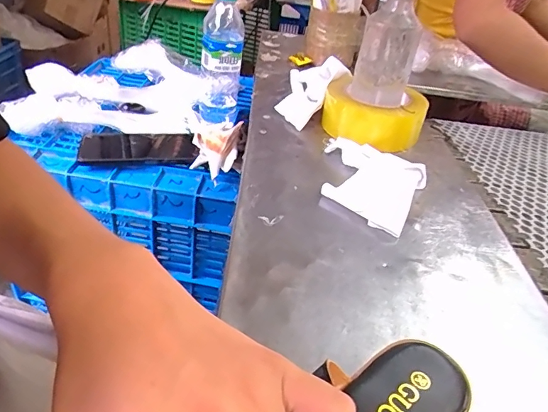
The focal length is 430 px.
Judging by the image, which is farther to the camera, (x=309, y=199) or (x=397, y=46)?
(x=397, y=46)

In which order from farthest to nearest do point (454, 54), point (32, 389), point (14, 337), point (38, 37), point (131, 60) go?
1. point (38, 37)
2. point (131, 60)
3. point (454, 54)
4. point (14, 337)
5. point (32, 389)

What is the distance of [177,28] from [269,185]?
4.035 ft

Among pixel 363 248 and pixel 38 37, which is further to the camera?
pixel 38 37

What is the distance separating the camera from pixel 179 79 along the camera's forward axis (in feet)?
2.822

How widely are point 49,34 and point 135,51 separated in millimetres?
1318

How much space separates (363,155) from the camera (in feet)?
1.594

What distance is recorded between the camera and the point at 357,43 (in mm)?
714

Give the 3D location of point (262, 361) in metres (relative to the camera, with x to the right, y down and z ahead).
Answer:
(-0.005, 0.065, 0.180)

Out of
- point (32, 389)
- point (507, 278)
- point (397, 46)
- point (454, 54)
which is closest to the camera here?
point (32, 389)

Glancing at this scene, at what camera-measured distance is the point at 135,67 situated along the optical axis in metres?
0.881

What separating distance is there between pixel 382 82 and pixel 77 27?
194.9 cm

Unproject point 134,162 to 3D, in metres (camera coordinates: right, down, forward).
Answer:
(-0.198, -0.062, 0.612)

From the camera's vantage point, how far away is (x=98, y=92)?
72.2cm

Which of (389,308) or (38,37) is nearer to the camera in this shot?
(389,308)

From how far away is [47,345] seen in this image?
1.227 feet

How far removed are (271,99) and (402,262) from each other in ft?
1.097

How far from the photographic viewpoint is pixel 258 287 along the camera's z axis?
0.318m

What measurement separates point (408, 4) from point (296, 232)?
28.5cm

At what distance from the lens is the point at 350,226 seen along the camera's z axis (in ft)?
1.283

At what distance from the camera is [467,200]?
42.9cm

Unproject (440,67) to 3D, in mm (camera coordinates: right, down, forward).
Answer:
(297, -248, 771)

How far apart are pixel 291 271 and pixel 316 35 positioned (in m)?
0.524
